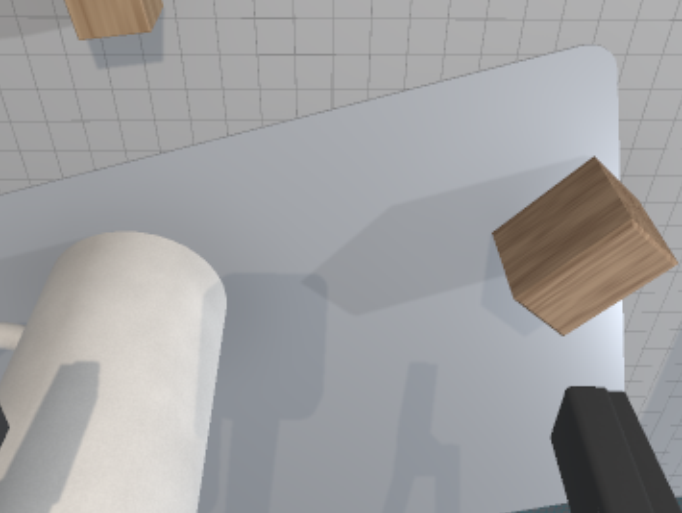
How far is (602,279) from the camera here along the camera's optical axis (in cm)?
22.7

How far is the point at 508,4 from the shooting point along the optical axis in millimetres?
204

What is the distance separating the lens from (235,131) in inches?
9.09

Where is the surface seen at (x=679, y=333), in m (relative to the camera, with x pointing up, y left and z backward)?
(-0.035, -0.153, -0.306)

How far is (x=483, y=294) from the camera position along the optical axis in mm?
285

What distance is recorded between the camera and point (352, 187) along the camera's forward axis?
0.810 ft

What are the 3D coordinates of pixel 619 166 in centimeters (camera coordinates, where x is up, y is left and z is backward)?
(3.3, -10.2, -24.4)

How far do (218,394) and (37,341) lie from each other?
116 mm

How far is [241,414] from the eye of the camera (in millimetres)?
333

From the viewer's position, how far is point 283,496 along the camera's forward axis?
1.258ft

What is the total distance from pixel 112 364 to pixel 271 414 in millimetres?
136

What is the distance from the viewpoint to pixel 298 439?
348 mm
